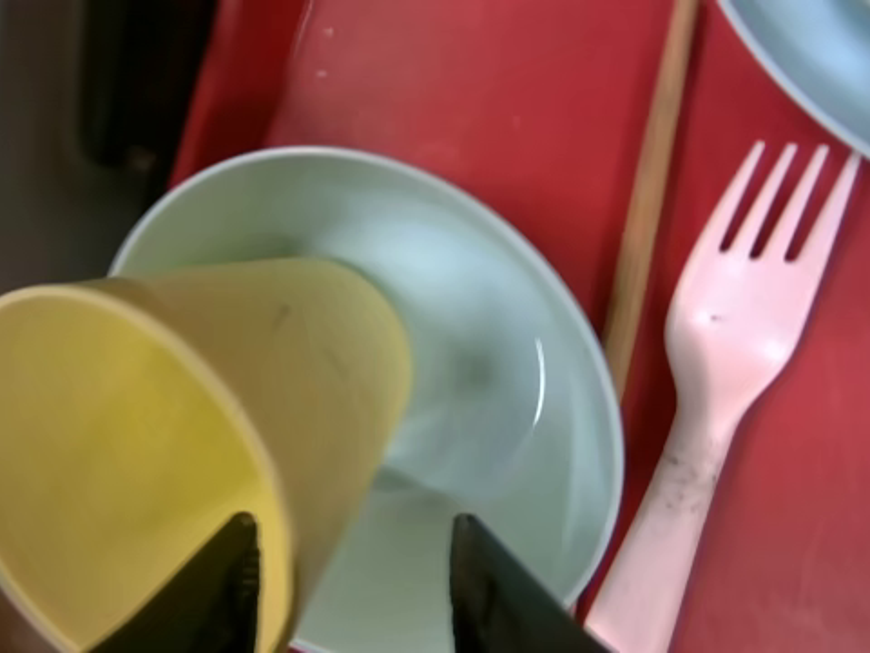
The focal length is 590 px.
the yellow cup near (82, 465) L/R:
left
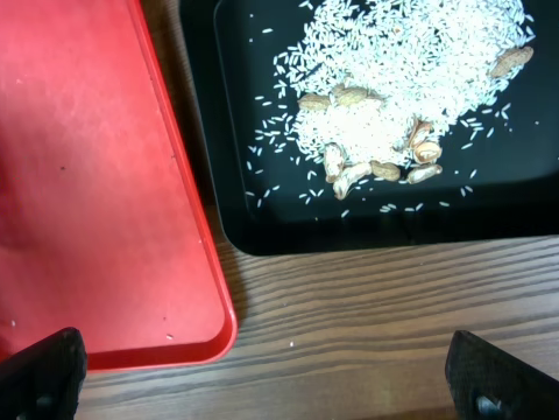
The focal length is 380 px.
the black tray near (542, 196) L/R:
right
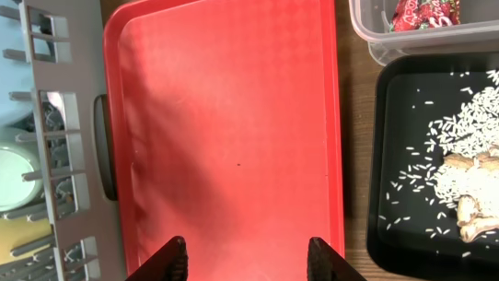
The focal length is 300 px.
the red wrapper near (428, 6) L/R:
right
